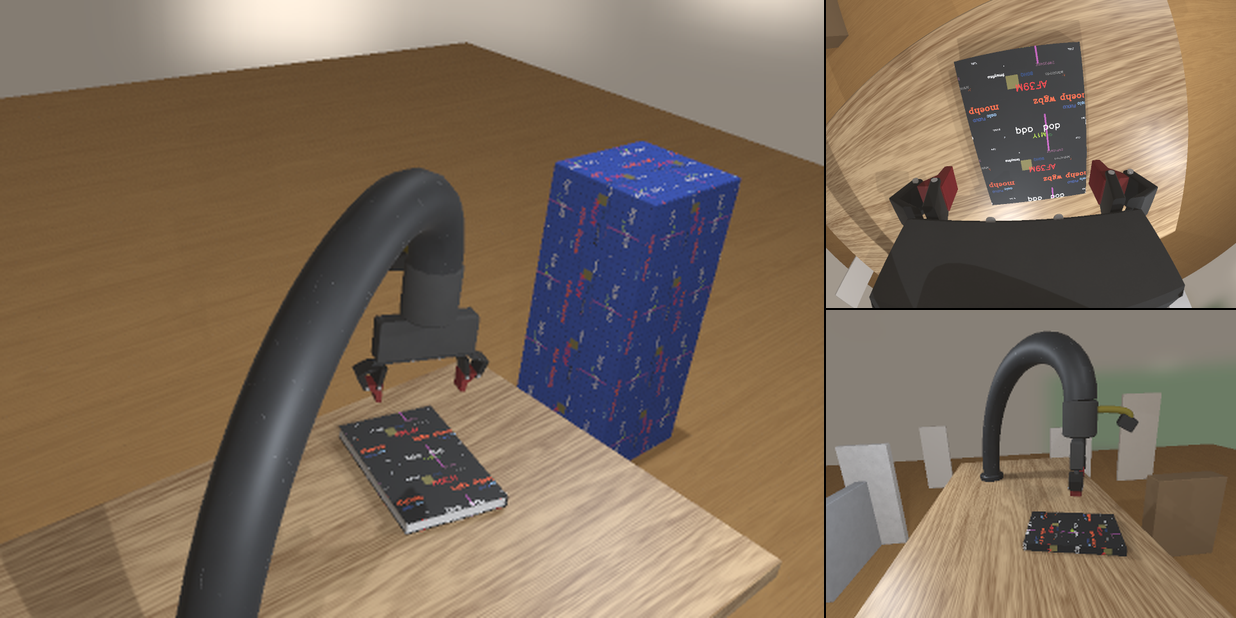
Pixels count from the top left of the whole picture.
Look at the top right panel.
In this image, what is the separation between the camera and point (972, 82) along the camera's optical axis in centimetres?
20.7

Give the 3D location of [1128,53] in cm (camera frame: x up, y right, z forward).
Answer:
(12.5, 12.5, 21.1)

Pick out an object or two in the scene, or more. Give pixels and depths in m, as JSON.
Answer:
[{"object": "book", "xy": [1027, 120], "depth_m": 0.231}]

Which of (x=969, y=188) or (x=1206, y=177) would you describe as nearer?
(x=969, y=188)

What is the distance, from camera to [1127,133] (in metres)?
0.26

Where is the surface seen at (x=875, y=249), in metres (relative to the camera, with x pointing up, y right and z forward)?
(-0.267, -0.427, 0.391)

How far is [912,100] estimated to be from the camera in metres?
0.23

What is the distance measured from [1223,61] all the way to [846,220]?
2.35 meters

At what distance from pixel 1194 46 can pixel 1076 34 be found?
147.9cm

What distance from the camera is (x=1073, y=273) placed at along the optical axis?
2.58 inches

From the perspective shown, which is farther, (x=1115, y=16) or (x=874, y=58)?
(x=874, y=58)

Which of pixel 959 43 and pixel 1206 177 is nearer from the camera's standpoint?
pixel 959 43

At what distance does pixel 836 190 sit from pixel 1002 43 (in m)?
0.47

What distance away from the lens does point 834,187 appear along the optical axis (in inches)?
11.41

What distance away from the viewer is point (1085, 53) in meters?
0.21

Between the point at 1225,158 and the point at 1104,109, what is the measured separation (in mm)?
2278

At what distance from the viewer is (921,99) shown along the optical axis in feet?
0.74

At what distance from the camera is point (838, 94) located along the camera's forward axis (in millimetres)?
976
